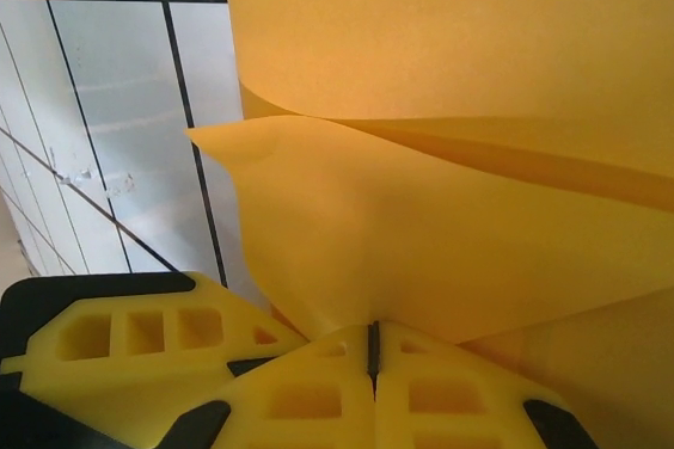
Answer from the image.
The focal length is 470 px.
### Does the hand have to go higher or lower in its camera image to point at the paper at (460, 19)?
up

### Does the paper at (460, 19) lie on the left-hand or right-hand side of the gripper?
right

